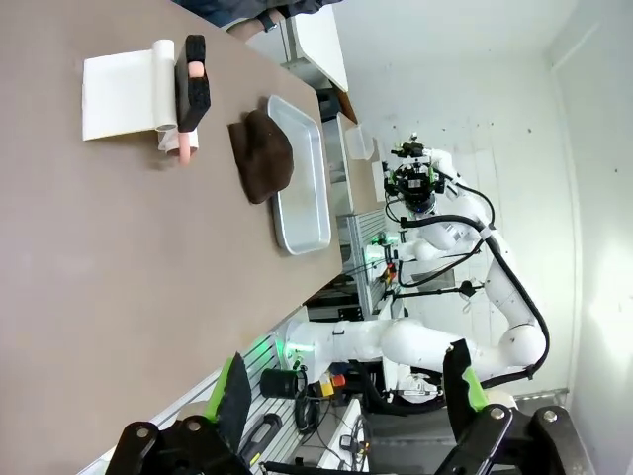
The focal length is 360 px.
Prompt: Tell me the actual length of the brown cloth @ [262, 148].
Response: 6.4 in

